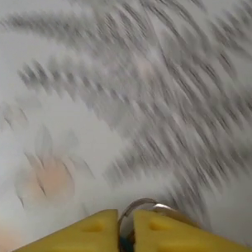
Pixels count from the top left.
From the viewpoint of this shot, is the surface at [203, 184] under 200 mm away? Yes
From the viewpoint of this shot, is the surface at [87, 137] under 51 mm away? No
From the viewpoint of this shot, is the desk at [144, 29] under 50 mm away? No
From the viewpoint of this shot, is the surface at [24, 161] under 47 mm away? No
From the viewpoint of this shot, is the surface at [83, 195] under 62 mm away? No
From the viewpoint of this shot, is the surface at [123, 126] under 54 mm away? No
